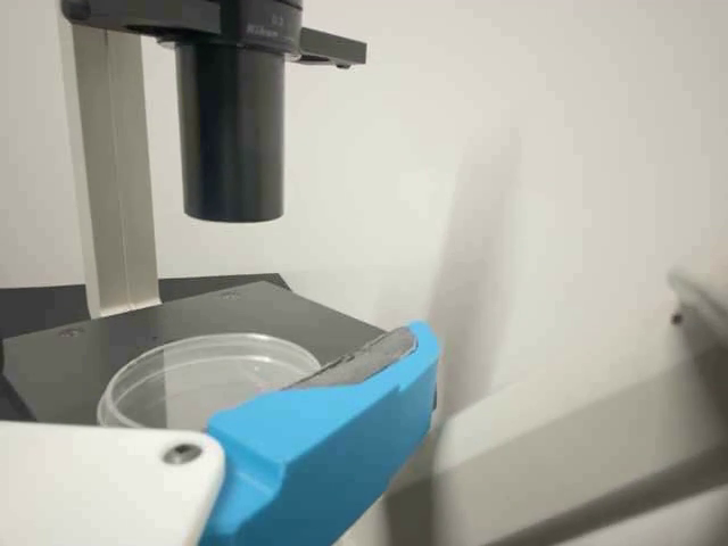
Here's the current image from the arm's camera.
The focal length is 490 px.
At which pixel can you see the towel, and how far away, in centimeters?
towel not visible
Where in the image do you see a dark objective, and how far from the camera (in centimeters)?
column 234, row 125, 21 cm
